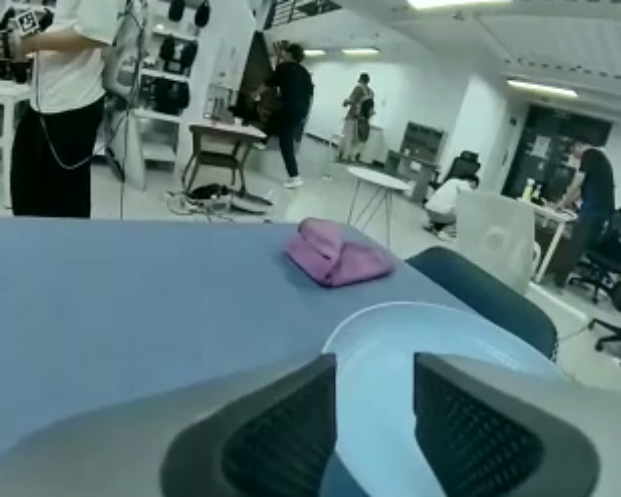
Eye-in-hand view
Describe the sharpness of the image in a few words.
Soft and slightly blurry

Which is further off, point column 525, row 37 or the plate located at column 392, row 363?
Point column 525, row 37, I'd say.

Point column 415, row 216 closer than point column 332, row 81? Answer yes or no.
Yes

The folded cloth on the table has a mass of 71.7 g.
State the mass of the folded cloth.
71.7 g

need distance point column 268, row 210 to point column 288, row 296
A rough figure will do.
I'd say 2.4 m.

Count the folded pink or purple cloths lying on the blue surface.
There is one folded cloth on the blue surface.

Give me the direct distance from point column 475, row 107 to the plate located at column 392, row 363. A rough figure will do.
Roughly 4.4 m in a straight line.

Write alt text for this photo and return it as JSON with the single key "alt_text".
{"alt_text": "Gripper's view of a pale plate and a folded purple cloth on a blue table, with people working in a bright room behind."}

